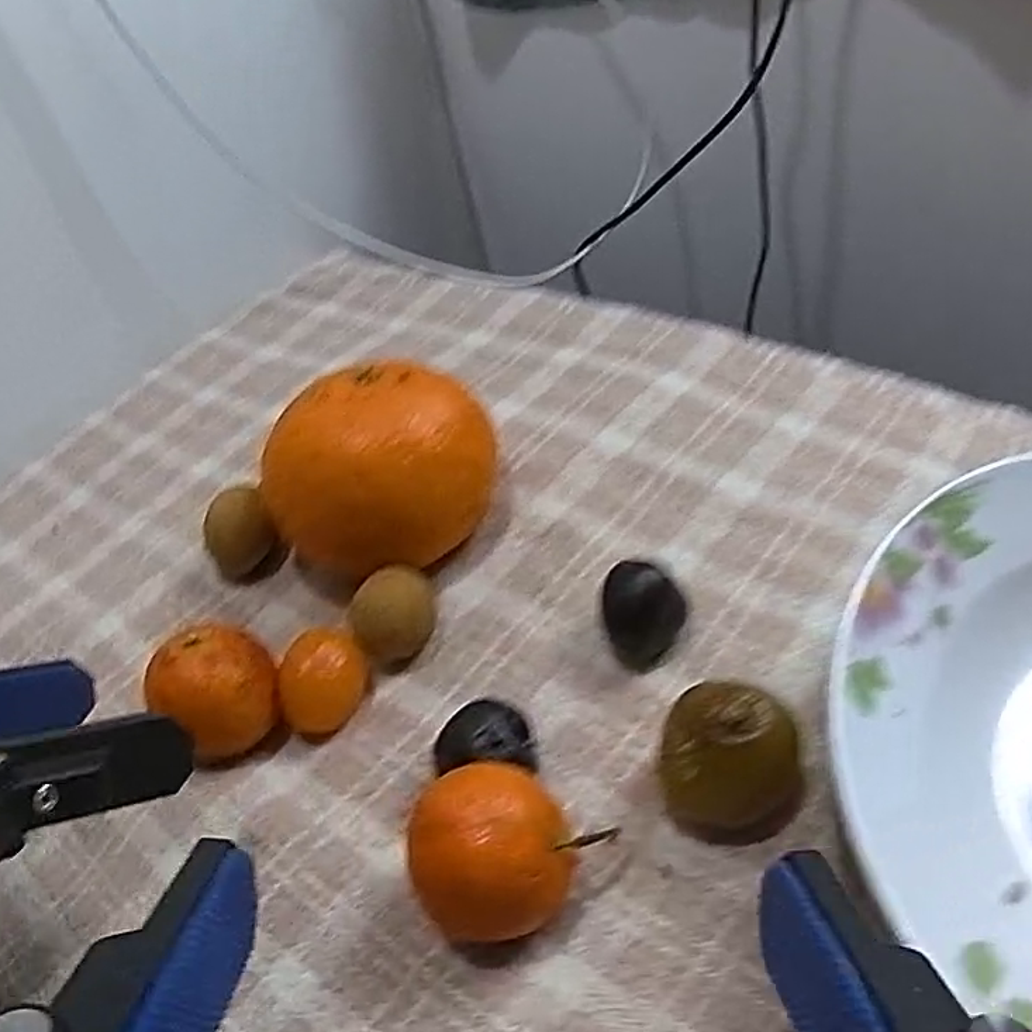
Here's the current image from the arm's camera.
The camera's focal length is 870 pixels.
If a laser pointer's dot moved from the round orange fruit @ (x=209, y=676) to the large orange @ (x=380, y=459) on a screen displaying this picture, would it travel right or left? right
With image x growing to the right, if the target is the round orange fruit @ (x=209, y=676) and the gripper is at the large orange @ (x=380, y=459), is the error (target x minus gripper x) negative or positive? negative
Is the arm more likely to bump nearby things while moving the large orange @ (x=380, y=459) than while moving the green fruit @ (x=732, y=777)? yes
